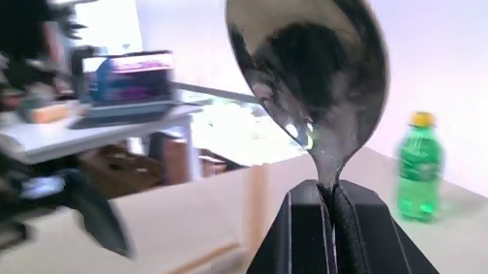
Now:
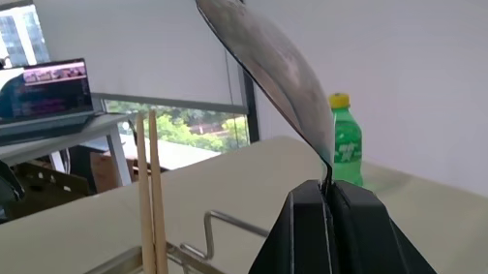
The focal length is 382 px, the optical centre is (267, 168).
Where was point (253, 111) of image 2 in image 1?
hidden
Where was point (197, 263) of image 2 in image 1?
out of view
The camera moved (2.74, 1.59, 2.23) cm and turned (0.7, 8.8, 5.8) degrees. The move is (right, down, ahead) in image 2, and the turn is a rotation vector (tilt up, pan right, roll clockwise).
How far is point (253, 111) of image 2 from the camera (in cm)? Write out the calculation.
Same point in image 1: hidden, so can't triangulate
Estimated depth ≈ 125.8 cm
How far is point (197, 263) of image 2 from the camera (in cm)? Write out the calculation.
Same point in image 1: out of view, so can't triangulate
Estimated depth ≈ 24.7 cm
